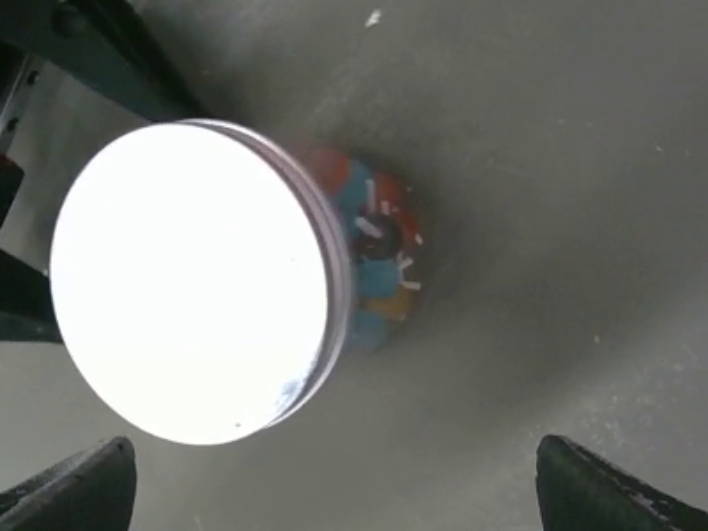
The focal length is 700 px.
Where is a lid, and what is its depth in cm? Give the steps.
Position in the image: (193, 269)
Edge pixels: (85, 168), (297, 401)
Span in pixels = √((297 - 85)² + (401 - 168)²) = 315 px
Physical span ≈ 8.3 cm
Depth = focal length × physical span / span in pixels = 700 × 8.3 / 315 = 18.4 cm
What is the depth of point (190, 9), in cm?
26.5
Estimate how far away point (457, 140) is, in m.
0.24
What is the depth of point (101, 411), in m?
0.33
